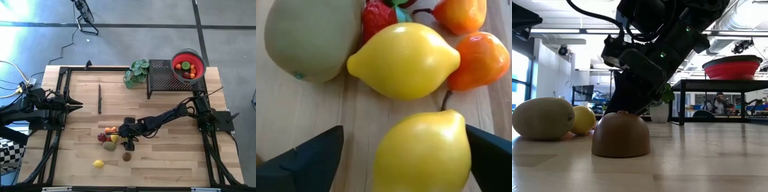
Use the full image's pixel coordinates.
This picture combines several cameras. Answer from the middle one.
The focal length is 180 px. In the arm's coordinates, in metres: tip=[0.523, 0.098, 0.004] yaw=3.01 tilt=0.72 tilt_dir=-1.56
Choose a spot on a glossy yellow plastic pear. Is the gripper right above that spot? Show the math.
Glossy yellow plastic pear: pixel (423, 153)
Where the gripper would land: (404, 130)
Offset right in the image: about 0.008 m
Offset up in the image: about -0.016 m
Image right, in the arm's axes = (cos(yaw), sin(yaw)) = (cos(3.01), sin(3.01)) = (-0.991, 0.131)
Image up, in the arm's axes = (-sin(yaw), cos(yaw)) = (-0.131, -0.991)
Move = offset right * image right + offset up * image up = 0.008 * (-0.991, 0.131) + (-0.016) * (-0.131, -0.991) = (-0.006, 0.017) m
Target = tip + move = (0.523, 0.098) + (-0.006, 0.017) = (0.517, 0.115) m
Distance to move = sqrt((-0.006)^2 + 0.017^2) = 0.018 m
Lined up (within 0.02 m)? 0.018 < 0.02, so yes
